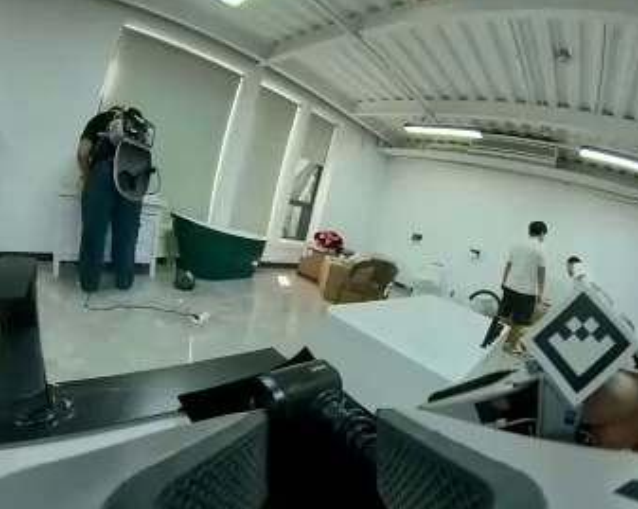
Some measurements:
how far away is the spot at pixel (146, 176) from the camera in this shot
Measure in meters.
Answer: 2.093 meters
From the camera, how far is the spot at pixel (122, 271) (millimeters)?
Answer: 2222 millimeters
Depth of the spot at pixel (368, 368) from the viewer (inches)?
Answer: 49.3 inches
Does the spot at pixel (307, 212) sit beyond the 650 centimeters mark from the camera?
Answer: nope
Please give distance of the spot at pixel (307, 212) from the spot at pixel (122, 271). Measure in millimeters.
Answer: 3361 millimeters
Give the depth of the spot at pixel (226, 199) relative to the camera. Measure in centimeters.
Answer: 377.9 centimeters
